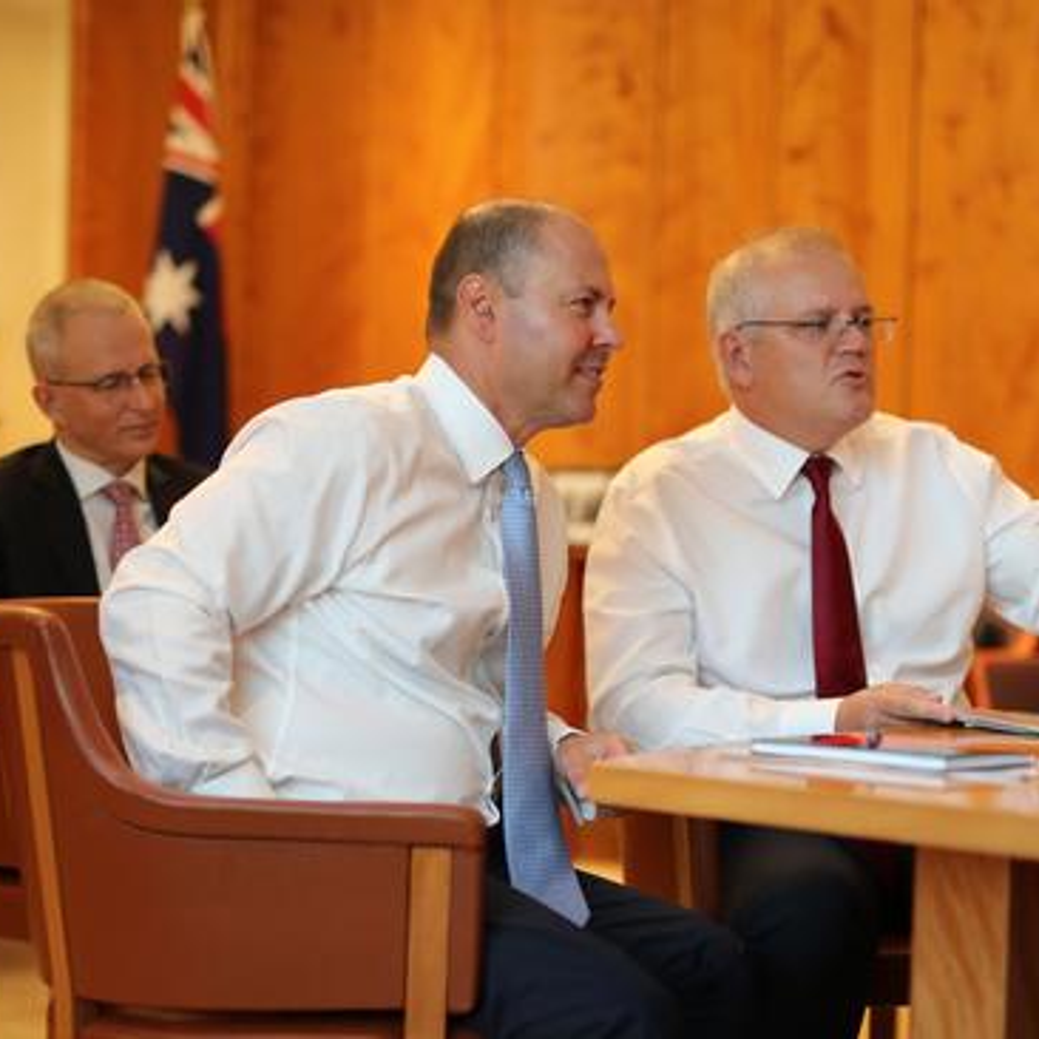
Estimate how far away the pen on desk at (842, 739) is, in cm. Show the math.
Opposite edges: (810, 738), (882, 740)
Physical size ≈ 7.4 cm
Apparent size = sqrt((882 - 810)^2 + (740 - 738)^2) = 72 px
Focal length ≈ 2230 px
Distance = focal length * physical size / apparent size = 2230 * 7.4 / 72 = 229.2 cm
